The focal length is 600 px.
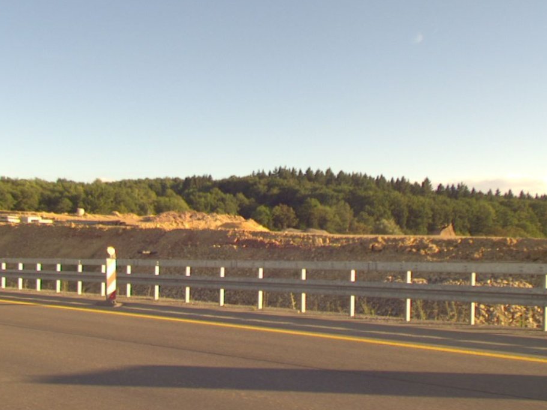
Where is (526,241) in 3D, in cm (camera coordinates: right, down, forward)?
(800, 114, 1939)

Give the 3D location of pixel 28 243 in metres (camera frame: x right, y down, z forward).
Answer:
(-15.23, 2.32, 36.45)

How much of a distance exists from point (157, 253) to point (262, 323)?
55.5ft

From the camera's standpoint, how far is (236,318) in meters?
12.6

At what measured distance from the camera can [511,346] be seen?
8.85m

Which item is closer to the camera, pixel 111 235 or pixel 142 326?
pixel 142 326

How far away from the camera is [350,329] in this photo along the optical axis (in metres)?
10.6

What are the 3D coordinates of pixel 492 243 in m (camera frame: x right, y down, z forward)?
(7.08, 1.24, 19.80)

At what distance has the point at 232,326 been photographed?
11.2 meters

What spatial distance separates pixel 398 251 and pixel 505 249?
341 centimetres

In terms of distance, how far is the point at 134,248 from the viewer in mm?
29433

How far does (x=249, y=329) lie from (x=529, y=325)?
613cm

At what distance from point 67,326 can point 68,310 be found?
3.26 meters

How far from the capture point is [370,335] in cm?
981

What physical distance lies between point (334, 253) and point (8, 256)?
23.0 m

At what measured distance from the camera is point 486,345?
28.9ft

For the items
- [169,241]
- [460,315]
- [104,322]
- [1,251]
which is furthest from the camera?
[1,251]

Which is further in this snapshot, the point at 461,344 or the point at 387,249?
the point at 387,249

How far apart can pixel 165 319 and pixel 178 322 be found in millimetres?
657

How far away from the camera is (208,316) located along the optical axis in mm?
12758

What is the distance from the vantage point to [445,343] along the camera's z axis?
9.00 metres

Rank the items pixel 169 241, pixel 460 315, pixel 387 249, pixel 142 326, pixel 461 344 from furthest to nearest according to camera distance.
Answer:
1. pixel 169 241
2. pixel 387 249
3. pixel 460 315
4. pixel 142 326
5. pixel 461 344
